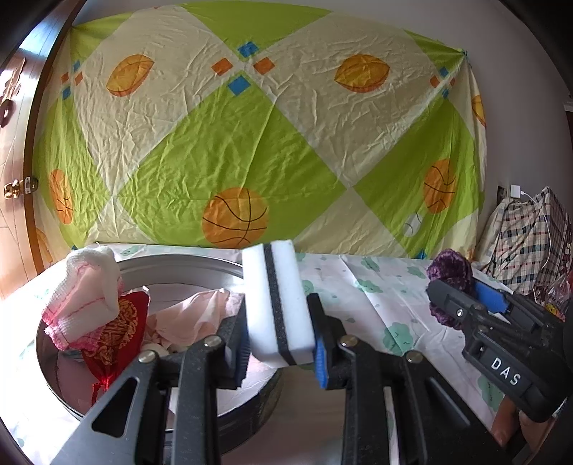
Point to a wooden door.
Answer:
[14,179]

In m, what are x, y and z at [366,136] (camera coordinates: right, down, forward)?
(0.195, -0.243, 0.423)

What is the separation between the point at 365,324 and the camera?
0.910ft

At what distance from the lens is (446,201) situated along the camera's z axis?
49.3 centimetres

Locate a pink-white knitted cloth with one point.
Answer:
(86, 290)

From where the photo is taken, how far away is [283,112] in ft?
1.288

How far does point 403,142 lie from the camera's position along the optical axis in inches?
16.89

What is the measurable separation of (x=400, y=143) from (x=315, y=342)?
1.735 feet

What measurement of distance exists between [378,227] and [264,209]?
293mm

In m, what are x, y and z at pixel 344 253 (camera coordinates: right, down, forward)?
(0.165, 0.022, 0.544)

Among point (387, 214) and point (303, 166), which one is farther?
point (387, 214)

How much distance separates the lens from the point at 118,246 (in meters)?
0.463

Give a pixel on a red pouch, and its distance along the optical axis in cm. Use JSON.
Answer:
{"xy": [118, 329], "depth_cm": 14.1}

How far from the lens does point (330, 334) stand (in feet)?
0.254

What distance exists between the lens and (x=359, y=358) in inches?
2.46

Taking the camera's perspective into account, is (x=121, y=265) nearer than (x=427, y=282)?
Yes

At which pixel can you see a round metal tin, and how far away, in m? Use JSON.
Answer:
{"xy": [186, 259], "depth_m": 0.299}

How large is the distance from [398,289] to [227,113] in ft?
1.609

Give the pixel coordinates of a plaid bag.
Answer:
[530, 243]

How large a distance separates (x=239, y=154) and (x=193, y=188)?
4.79 inches

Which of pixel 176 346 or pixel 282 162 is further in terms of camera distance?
pixel 282 162

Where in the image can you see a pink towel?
(193,315)

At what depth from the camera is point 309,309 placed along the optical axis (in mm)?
95
